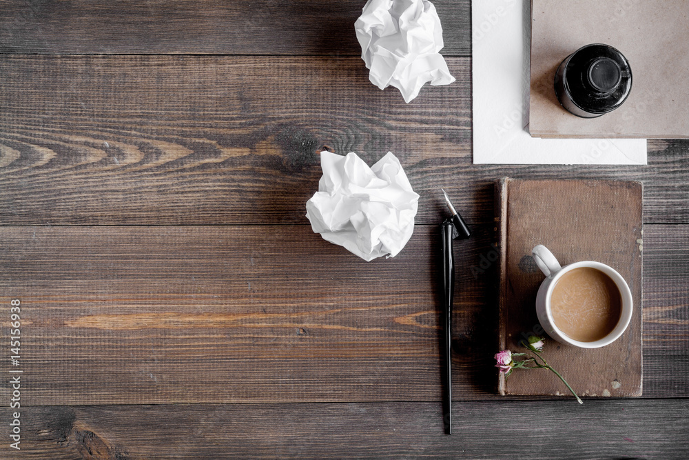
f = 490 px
A straight line from the black dip pen seen at (448, 292) to the black ink bottle seen at (593, 81) would be 8 inches long.
The overall length of the brown book cover seen at (570, 241) works out to 7 inches.
The width across the white coffee mug seen at (550, 283) works out to 4 inches.
The physical length of the black dip pen seen at (448, 292) comes to roughly 8 inches.
The crumpled paper ball seen at (364, 205) has a width of 3 inches.
The physical width of the brown book cover seen at (570, 241) comes out to 5 inches.
